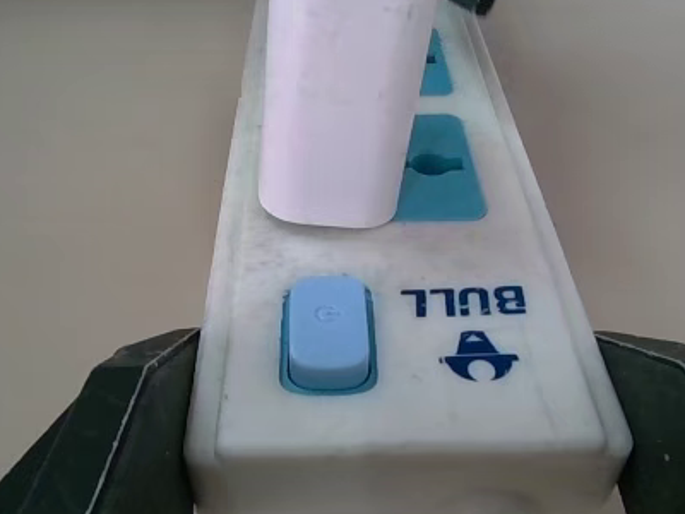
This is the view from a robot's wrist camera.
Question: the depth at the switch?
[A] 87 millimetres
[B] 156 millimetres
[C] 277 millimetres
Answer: [A]

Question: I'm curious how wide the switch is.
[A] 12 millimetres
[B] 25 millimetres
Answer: [A]

